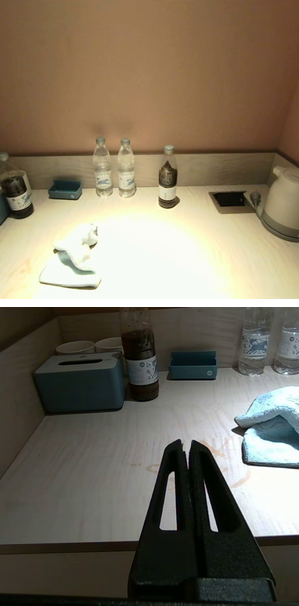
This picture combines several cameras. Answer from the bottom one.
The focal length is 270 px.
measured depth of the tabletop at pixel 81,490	39.2 centimeters.
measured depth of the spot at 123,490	38.3 centimeters.
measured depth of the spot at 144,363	53.8 centimeters.
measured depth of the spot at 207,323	64.6 centimeters.
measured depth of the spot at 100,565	34.5 centimeters.
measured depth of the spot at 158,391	59.6 centimeters.
